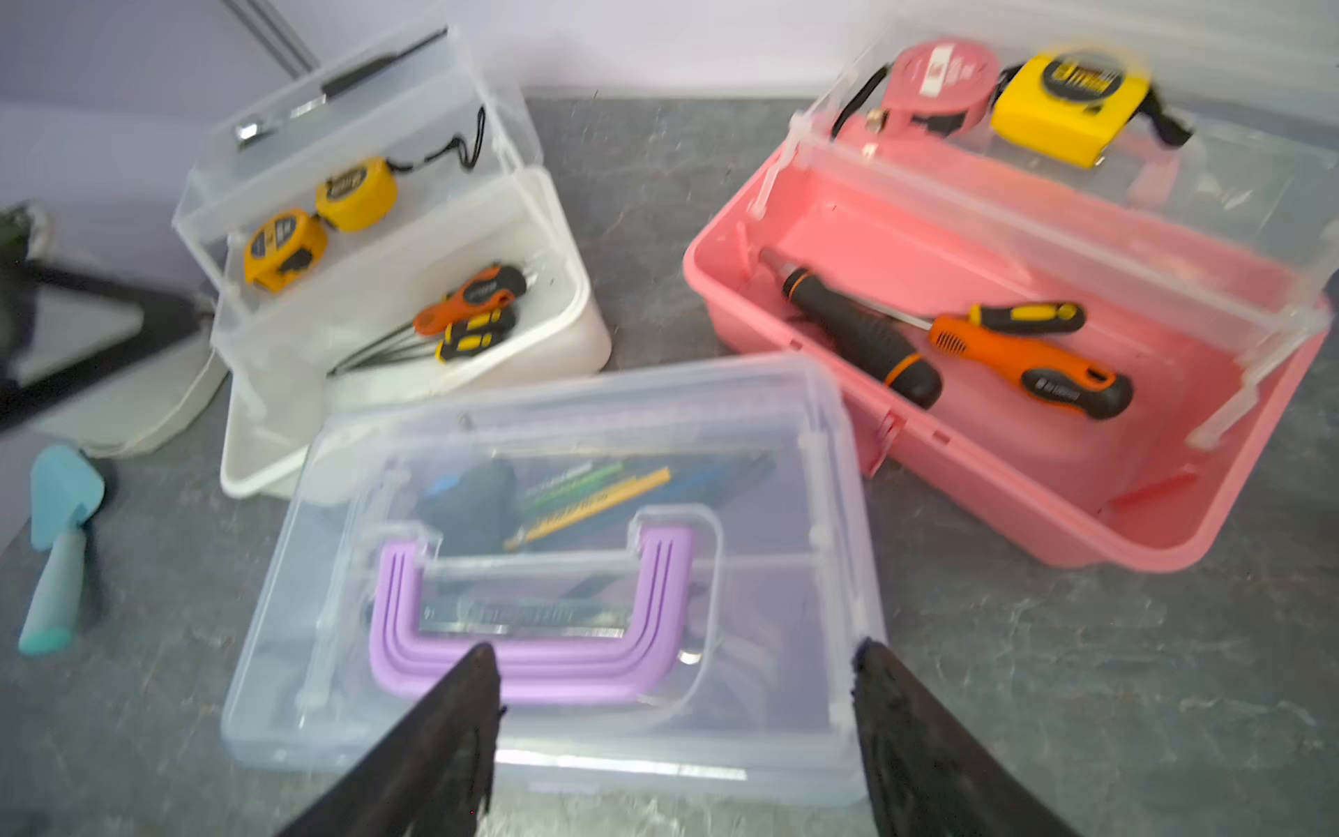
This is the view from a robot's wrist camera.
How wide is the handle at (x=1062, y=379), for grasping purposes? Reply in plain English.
Around 28 mm, I'd say.
